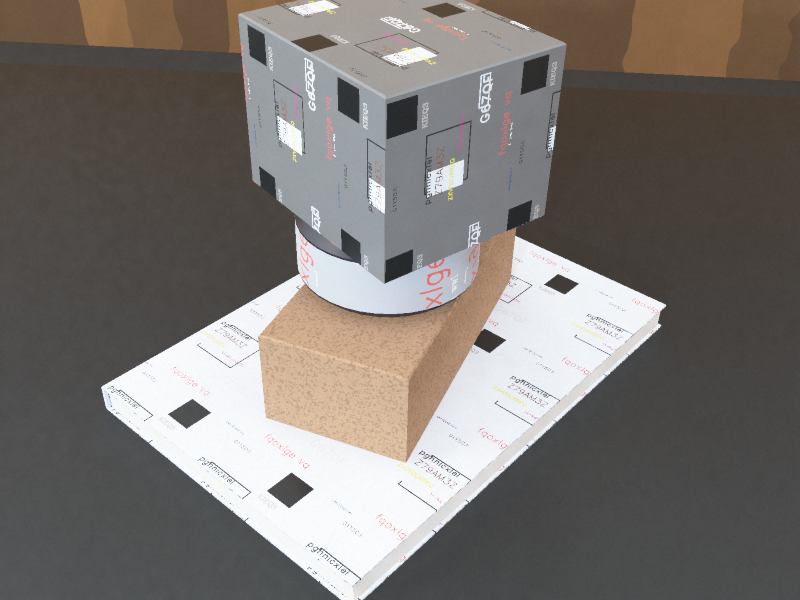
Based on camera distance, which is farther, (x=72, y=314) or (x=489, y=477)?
(x=72, y=314)

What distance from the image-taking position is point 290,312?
1.333ft

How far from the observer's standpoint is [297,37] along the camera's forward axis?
1.179 ft

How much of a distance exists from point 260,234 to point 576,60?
214.3 centimetres

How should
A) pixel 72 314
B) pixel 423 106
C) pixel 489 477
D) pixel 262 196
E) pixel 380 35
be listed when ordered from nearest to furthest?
1. pixel 423 106
2. pixel 380 35
3. pixel 489 477
4. pixel 72 314
5. pixel 262 196

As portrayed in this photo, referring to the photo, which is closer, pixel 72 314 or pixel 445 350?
pixel 445 350

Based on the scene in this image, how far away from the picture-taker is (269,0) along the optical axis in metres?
2.517

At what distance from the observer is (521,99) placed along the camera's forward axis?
360 millimetres

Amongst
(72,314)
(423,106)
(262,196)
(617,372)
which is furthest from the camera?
(262,196)

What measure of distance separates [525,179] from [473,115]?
1.97 inches

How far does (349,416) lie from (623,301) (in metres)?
0.184

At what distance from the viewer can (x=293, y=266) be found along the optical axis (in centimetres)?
54.9

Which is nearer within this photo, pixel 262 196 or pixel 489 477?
pixel 489 477

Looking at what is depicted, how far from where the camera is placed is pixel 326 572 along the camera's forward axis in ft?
1.200

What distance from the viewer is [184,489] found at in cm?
40.7

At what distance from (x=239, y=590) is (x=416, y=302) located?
13.9 centimetres

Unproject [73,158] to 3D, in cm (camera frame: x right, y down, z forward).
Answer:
(-23.2, -10.1, 65.2)

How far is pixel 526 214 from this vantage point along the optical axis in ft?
1.309

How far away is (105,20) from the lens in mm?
2591

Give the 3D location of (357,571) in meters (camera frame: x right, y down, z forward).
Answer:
(-0.017, 0.105, 0.356)

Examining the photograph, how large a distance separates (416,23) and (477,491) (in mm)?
203

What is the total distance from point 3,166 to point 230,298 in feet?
0.772

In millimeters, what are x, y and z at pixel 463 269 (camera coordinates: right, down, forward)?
(28, -13, 404)
